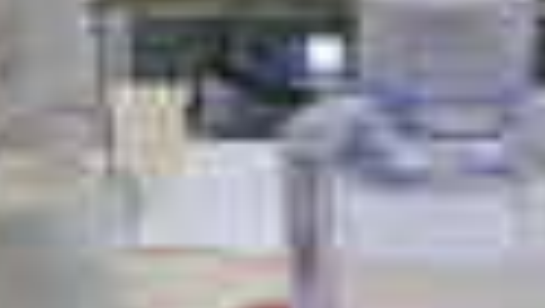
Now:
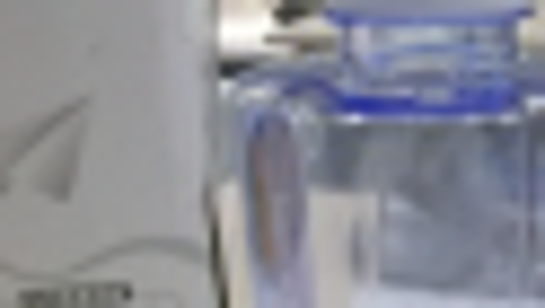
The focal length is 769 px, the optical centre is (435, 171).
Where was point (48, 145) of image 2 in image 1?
out of view
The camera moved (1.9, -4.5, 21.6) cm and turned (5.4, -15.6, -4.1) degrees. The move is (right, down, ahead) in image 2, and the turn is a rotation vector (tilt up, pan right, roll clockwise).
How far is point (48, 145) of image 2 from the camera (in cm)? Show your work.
Same point in image 1: out of view, so can't triangulate
Depth by eye ≈ 33.4 cm
